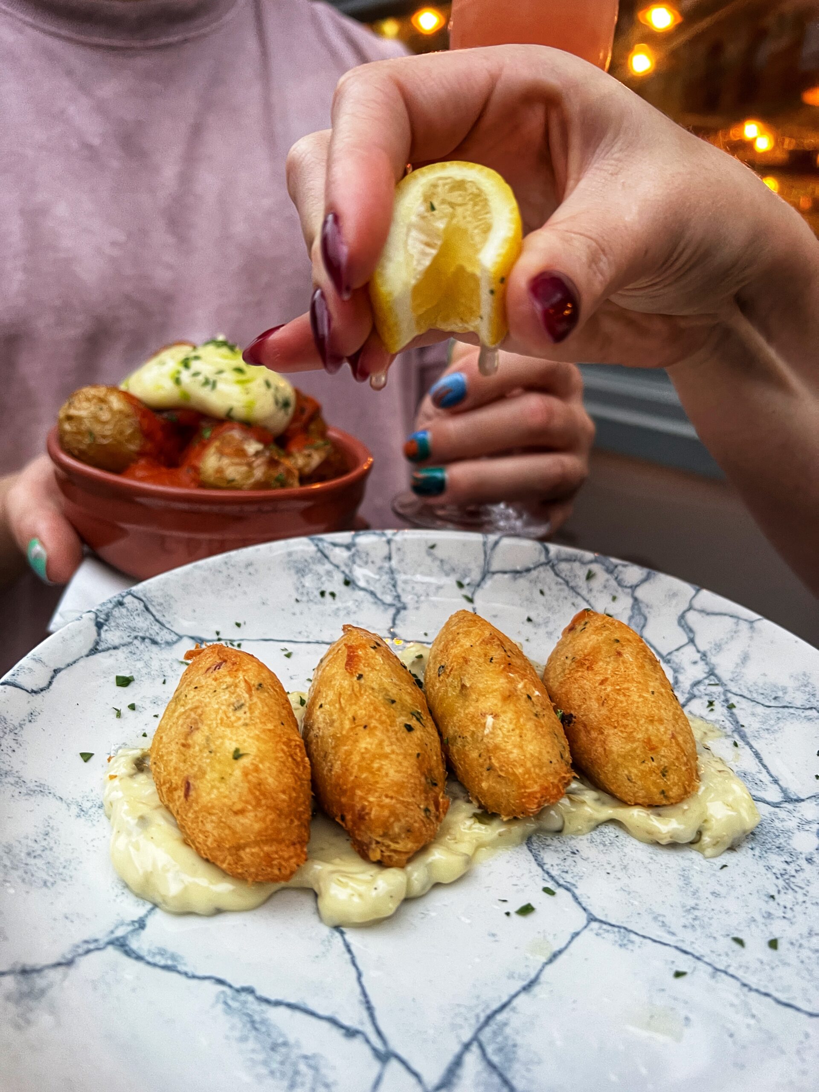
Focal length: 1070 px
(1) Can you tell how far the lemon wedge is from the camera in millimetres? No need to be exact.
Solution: 291 millimeters.
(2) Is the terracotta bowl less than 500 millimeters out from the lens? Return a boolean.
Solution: True
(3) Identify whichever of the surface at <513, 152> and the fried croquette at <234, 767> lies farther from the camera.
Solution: The surface at <513, 152>.
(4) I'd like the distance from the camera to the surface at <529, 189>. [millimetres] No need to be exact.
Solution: 404 millimeters.
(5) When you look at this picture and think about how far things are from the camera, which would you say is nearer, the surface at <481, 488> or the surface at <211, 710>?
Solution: The surface at <211, 710>.
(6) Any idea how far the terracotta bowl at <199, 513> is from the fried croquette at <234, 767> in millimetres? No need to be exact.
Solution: 143 millimeters.
